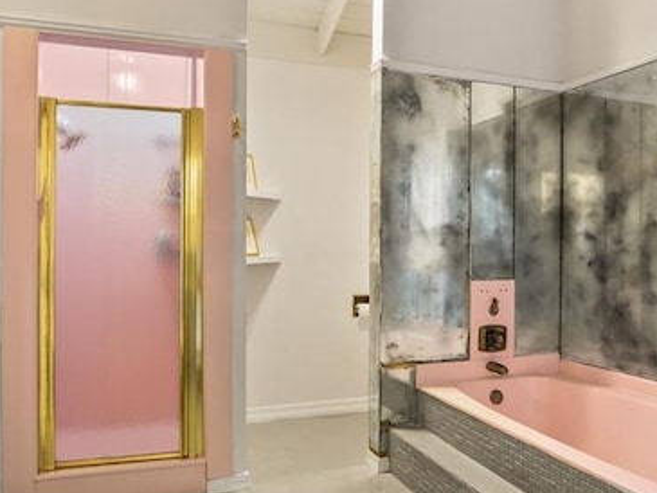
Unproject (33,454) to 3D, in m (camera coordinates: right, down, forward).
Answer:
(-1.24, 0.88, 2.50)

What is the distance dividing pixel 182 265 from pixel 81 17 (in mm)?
1142

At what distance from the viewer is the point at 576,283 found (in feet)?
10.5

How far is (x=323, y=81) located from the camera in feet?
13.3

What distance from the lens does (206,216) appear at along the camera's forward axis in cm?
272

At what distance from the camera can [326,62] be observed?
4054mm

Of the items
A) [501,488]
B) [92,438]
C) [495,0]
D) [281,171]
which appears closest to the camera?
[501,488]

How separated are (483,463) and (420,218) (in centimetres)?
124

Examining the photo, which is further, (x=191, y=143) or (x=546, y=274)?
(x=546, y=274)

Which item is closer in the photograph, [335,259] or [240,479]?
[240,479]

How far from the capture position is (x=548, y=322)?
3.28 metres

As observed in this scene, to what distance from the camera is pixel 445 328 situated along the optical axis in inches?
120

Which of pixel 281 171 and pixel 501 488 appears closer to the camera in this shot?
pixel 501 488

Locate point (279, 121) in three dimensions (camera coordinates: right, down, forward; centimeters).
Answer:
(-32, -83, 394)

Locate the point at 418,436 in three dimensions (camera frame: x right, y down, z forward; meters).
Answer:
(0.43, 0.91, 2.75)

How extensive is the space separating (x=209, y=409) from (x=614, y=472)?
1722mm

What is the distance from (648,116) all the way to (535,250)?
0.90 metres

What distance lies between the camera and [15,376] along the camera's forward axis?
98.3 inches

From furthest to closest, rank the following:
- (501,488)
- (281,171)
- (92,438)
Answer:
(281,171)
(92,438)
(501,488)

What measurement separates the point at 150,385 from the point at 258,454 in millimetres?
834

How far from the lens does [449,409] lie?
2637 mm

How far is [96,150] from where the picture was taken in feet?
8.77

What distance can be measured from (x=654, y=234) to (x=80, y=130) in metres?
2.69
